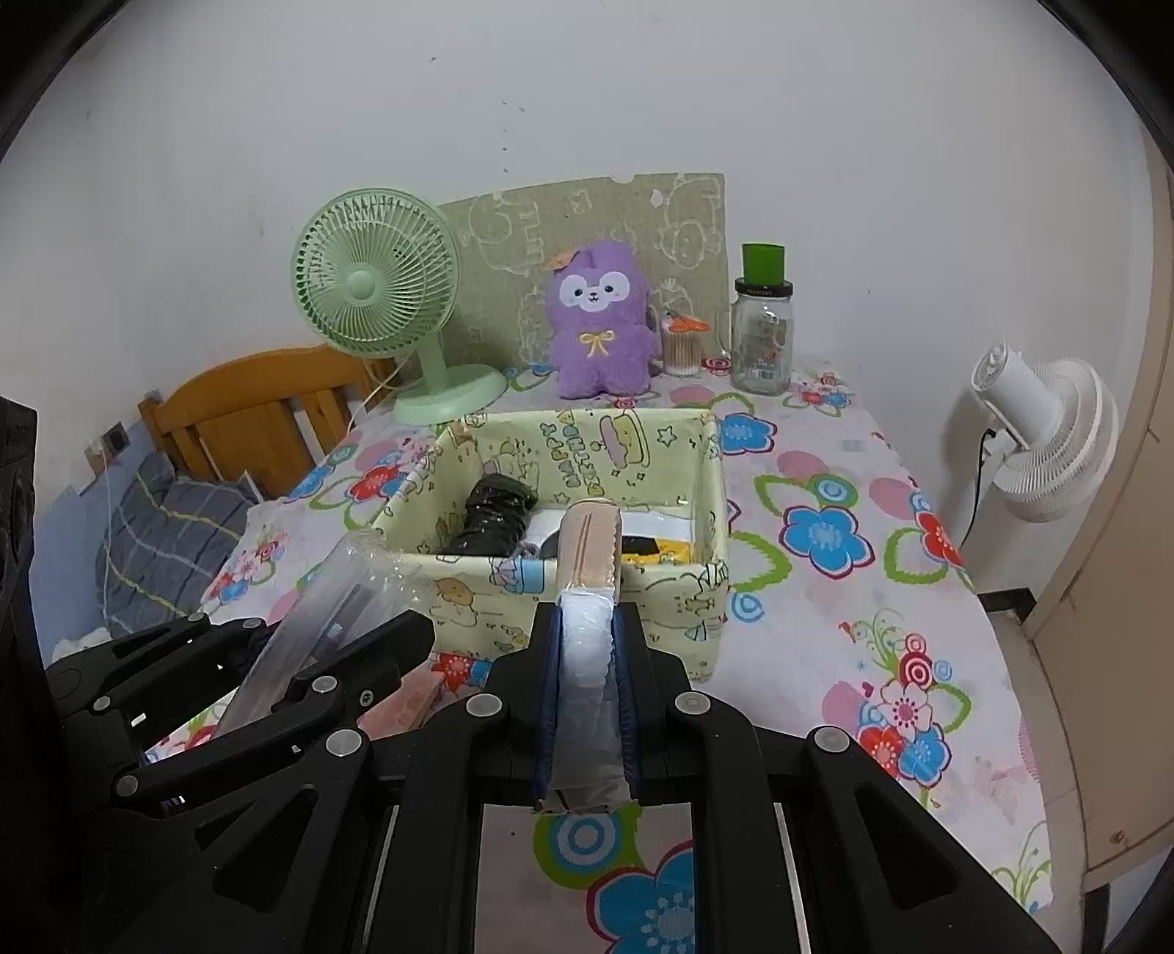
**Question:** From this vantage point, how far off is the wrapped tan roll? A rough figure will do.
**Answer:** Around 13 cm.

